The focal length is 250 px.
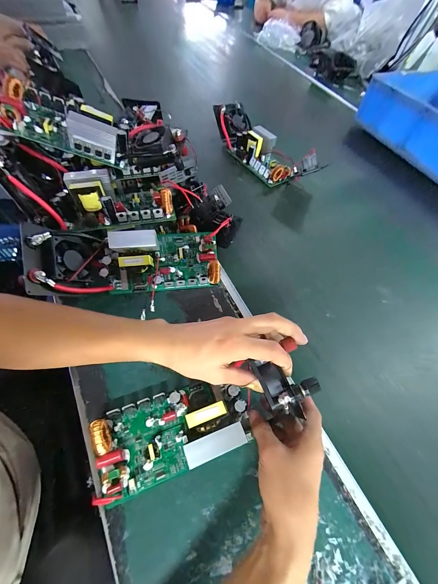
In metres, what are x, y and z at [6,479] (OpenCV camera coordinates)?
(-0.281, 0.249, 0.309)

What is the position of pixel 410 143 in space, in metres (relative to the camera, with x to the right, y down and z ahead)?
(0.542, -0.416, 0.727)

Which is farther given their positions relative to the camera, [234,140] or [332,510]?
[234,140]

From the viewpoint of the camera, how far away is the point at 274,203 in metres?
0.599

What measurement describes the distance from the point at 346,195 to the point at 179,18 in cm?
142.4

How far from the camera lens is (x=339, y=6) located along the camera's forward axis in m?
1.094

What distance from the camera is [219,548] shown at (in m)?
0.251

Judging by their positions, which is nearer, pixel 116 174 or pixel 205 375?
pixel 205 375

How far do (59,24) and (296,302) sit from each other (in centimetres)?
126.1

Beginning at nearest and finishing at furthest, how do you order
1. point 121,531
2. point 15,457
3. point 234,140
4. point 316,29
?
point 121,531 → point 15,457 → point 234,140 → point 316,29

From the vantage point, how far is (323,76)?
998 millimetres

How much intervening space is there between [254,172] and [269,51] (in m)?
0.847

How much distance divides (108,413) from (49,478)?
0.241m

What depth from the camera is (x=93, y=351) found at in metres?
0.267

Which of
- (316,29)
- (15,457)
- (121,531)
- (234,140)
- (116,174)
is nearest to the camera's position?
(121,531)

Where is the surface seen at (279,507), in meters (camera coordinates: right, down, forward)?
(0.051, 0.185, 0.199)

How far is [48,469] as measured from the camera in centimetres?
40.1

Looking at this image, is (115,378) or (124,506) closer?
(124,506)

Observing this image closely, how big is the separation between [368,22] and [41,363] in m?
1.496

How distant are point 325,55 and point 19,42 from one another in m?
1.030

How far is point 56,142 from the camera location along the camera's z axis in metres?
0.423

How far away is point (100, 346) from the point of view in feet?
0.870

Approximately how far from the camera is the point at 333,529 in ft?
0.880
